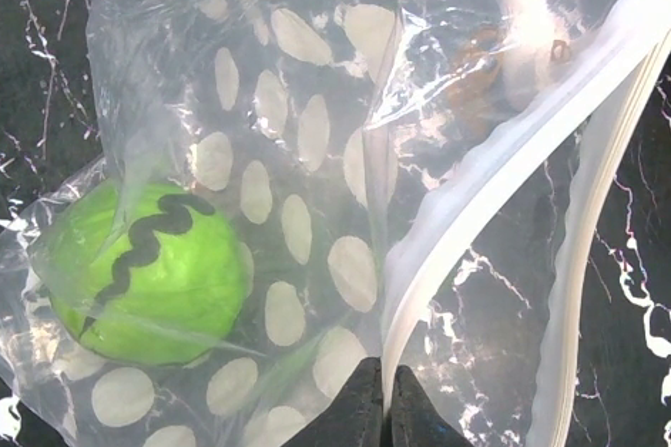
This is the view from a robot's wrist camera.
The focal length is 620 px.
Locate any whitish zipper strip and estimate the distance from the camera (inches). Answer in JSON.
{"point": [515, 168], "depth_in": 4.3}
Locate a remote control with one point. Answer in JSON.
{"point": null}
